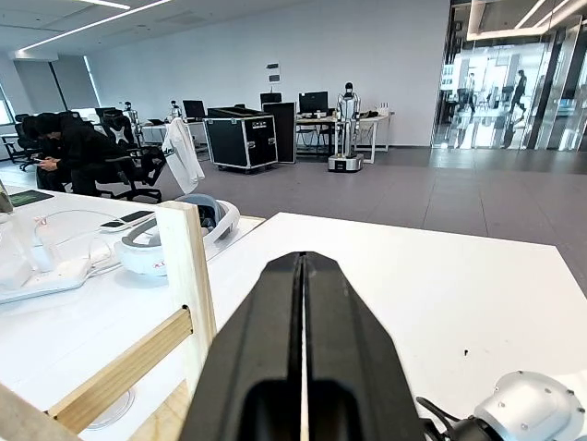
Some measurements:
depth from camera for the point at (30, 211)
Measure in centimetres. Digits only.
100.7
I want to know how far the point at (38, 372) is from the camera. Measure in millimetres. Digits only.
363
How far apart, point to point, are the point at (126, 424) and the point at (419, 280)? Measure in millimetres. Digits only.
476
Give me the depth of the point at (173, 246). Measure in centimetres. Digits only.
24.7
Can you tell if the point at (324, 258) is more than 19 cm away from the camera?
No
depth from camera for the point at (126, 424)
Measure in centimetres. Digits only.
29.2
